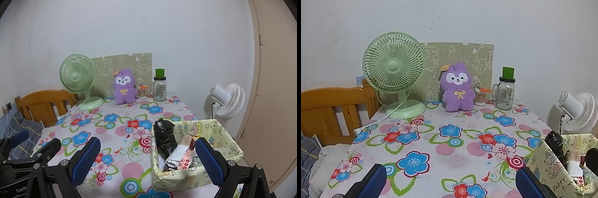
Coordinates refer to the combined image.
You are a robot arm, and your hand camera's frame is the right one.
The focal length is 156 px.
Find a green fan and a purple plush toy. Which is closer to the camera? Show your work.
Green fan: at (394, 70), depth ≈ 45.8 cm
Purple plush toy: at (458, 88), depth ≈ 62.3 cm
Compare the depths: 45.8 < 62.3
Closer: green fan
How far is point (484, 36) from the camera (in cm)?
64.2
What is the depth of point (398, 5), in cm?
53.3
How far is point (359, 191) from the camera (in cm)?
7.1
